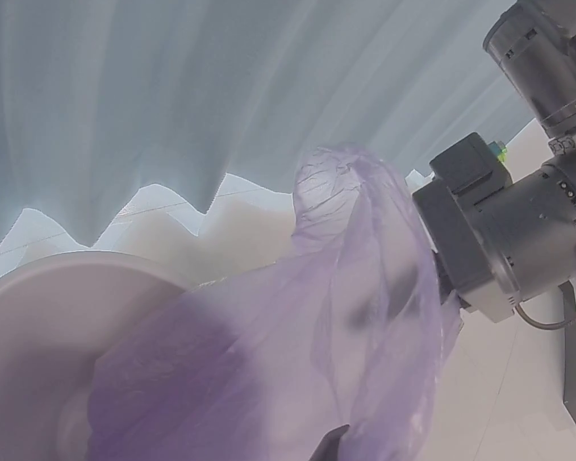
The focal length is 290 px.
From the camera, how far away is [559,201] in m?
0.11

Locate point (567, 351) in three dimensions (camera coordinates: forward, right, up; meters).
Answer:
(0.917, 1.311, -0.540)

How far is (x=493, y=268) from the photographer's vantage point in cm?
10.9

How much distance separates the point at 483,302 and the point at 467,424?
2.112 ft

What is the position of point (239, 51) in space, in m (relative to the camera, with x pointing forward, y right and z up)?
(0.405, -0.077, 0.257)

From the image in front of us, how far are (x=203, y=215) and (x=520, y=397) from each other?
102.2 centimetres

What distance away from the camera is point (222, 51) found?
397mm

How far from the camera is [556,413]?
0.63 m

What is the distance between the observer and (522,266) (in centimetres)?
11.3

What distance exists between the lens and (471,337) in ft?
2.33

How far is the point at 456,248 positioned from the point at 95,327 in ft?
1.04

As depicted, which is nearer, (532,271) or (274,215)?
(532,271)

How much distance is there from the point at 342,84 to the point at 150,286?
45.8cm

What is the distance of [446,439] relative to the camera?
0.46 meters

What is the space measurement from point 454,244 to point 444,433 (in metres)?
0.59

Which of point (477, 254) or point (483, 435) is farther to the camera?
point (483, 435)

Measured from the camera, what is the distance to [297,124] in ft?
1.90

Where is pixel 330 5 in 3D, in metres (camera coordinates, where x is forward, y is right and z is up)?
(0.335, 0.040, 0.290)

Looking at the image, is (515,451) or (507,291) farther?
(515,451)

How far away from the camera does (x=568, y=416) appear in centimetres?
64.2

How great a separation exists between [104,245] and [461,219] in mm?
578
